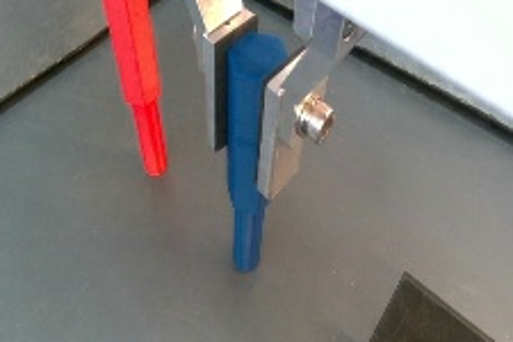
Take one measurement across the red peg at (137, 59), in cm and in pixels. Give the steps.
Physical span ~ 2.1 cm
Edges: (116, 64), (157, 56)
Span in the image = sqrt((157 - 116)**2 + (64 - 56)**2) = 42 px
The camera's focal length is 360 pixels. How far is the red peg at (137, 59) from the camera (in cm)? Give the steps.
Depth = focal length * physical span / span in the image = 360 * 2.1 / 42 = 18.0 cm
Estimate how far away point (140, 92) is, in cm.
18.9
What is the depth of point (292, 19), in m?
0.31
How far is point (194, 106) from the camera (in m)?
0.27
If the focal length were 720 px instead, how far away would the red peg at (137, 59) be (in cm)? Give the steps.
Depth = focal length * physical span / span in the image = 720 * 2.1 / 42 = 36.0 cm
